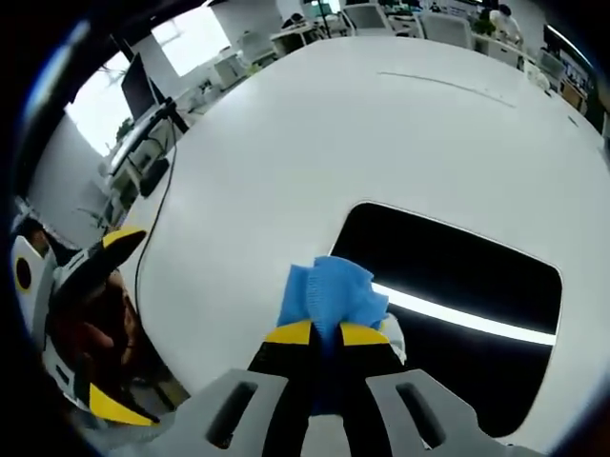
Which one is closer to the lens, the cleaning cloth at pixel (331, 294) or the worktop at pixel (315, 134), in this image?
cleaning cloth
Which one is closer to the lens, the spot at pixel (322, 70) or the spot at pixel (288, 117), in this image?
spot at pixel (288, 117)
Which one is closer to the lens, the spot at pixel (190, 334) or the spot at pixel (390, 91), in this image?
spot at pixel (190, 334)
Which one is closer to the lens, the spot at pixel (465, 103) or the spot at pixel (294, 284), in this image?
spot at pixel (294, 284)
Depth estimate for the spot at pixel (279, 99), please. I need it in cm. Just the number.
31.9
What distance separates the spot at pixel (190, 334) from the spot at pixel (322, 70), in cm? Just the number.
54.1
